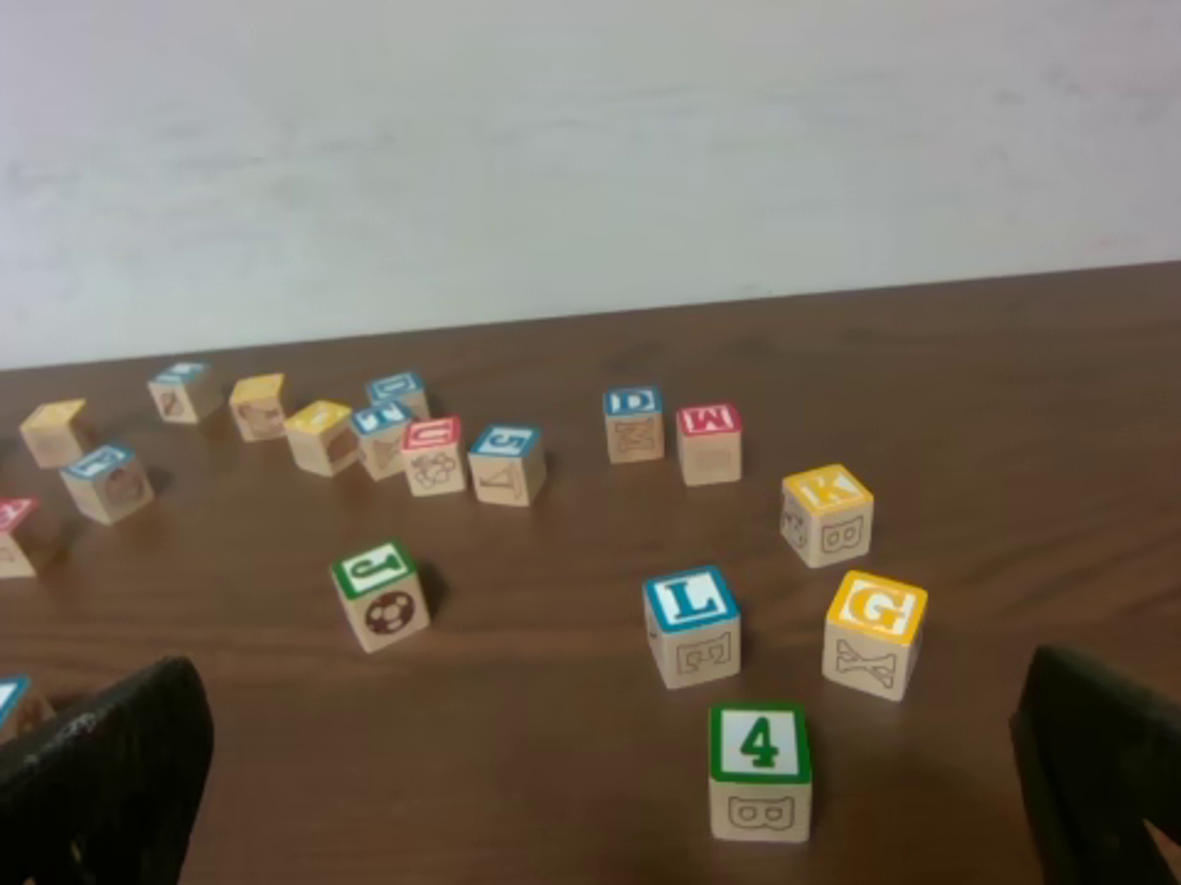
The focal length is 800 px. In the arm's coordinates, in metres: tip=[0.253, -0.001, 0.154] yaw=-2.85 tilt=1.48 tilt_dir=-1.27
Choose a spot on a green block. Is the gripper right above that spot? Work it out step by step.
Green block: at (759, 753)
Spot straight below the gripper: below the image
Offset right in the image ≈ 0.032 m
Offset up in the image ≈ 0.100 m
Image right, in the arm's axes = (cos(yaw), sin(yaw)) = (cos(-2.85), sin(-2.85)) = (-0.958, -0.287)
Image up, in the arm's axes = (-sin(yaw), cos(yaw)) = (0.287, -0.958)
Move = offset right × image right + offset up × image up = 0.032 × (-0.958, -0.287) + 0.100 × (0.287, -0.958) = (-0.002, -0.105) m
Target = tip + move = (0.253, -0.001) + (-0.002, -0.105) = (0.251, -0.106) m
Length of the move = √((-0.002)² + (-0.105)²) = 0.105 m
Lined up (within 0.02 m)? 0.105 ≥ 0.02, so no
